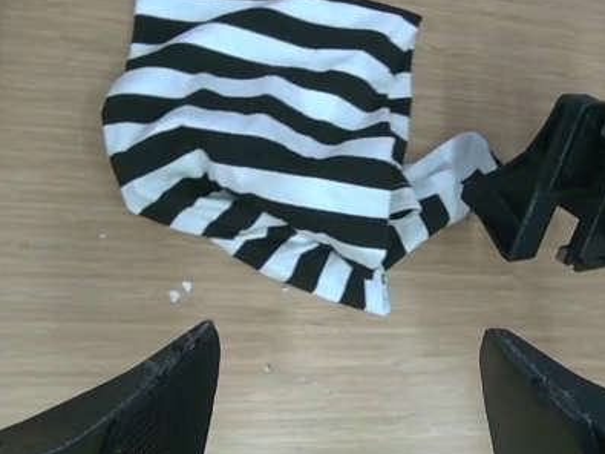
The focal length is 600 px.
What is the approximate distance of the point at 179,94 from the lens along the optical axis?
0.39m

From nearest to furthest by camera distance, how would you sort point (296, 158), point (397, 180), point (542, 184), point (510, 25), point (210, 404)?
point (210, 404) < point (542, 184) < point (296, 158) < point (397, 180) < point (510, 25)

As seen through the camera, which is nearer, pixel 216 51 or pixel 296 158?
pixel 296 158

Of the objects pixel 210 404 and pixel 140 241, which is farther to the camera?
pixel 140 241

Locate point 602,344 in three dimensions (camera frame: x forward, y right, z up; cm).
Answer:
(44.8, 23.7, -9.2)

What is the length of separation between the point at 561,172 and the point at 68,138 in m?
0.31

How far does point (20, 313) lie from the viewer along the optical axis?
1.288 ft

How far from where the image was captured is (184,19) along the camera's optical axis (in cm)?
43.2

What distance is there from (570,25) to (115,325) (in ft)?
1.37

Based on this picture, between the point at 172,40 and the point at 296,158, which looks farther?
the point at 172,40

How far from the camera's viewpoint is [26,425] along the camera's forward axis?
8.9 centimetres

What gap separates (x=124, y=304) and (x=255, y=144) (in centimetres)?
13.5

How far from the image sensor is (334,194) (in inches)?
14.71

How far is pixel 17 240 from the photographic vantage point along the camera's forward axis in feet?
1.31

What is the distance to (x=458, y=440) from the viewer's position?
421 mm

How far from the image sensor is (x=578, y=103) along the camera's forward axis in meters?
0.29

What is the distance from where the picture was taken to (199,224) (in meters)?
0.39

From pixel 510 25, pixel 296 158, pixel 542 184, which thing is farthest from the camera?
pixel 510 25

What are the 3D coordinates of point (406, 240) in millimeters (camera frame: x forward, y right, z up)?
(418, 73, -9)

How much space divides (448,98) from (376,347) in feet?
0.64

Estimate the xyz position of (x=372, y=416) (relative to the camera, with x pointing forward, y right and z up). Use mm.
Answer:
(415, 50, -134)

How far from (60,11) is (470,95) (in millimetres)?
293

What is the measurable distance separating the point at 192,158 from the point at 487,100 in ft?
0.77
